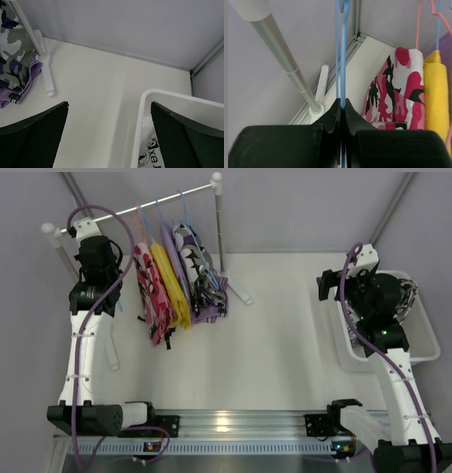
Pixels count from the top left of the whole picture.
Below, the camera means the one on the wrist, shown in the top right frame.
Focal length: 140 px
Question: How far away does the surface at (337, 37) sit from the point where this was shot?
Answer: About 53.2cm from the camera.

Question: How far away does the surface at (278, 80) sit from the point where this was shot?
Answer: About 37.0cm from the camera.

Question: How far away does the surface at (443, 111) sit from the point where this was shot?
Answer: About 24.5cm from the camera.

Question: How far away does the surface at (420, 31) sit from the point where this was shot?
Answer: About 48.0cm from the camera.

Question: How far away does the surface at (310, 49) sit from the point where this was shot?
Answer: About 42.8cm from the camera.

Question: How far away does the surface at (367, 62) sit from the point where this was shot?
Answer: About 57.8cm from the camera.

